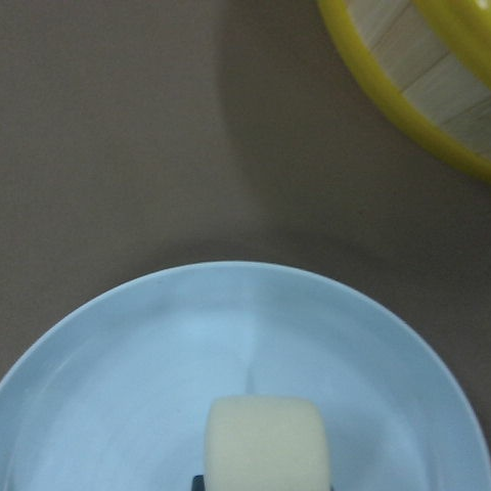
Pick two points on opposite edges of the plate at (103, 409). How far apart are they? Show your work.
Actual span ≈ 14.8 cm
Edges: (4, 376), (453, 376)
Span in the image = 453 − 4 = 449 px
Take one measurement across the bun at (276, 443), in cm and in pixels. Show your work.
Actual span ≈ 3.0 cm
Edges: (206, 443), (326, 443)
Span in the image = 326 − 206 = 120 px
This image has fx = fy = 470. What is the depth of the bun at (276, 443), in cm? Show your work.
Distance from the camera = focal length × actual span ÷ span in the image = 470 × 3.0 ÷ 120 = 11.8 cm
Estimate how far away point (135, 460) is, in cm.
17.3
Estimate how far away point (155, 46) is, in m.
0.181
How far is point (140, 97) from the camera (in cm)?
18.0
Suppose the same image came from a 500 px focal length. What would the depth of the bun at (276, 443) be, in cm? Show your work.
Distance from the camera = focal length × actual span ÷ span in the image = 500 × 3.0 ÷ 120 = 12.5 cm
